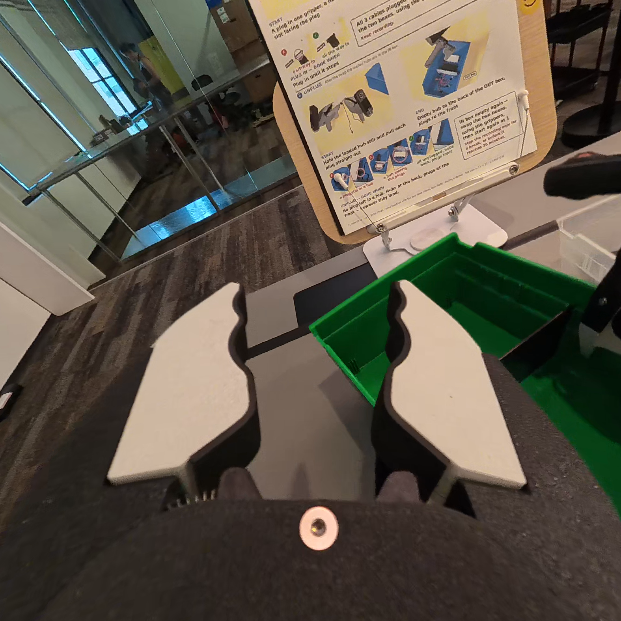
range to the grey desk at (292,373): 51.5 cm
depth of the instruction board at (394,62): 37.7 cm
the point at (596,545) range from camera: 5.0 cm
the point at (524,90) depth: 38.6 cm
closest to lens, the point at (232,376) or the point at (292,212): the point at (232,376)
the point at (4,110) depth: 359.0 cm
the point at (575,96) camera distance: 198.5 cm
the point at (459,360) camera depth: 8.6 cm
